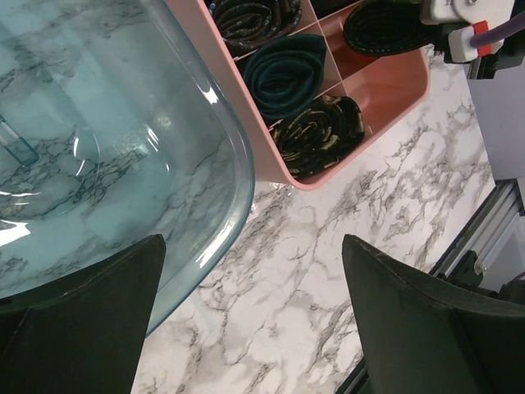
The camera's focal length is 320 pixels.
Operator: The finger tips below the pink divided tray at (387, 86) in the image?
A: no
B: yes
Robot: B
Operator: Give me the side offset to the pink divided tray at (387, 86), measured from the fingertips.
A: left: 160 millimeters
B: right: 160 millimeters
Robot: B
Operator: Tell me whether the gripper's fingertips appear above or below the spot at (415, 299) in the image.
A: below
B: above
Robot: B
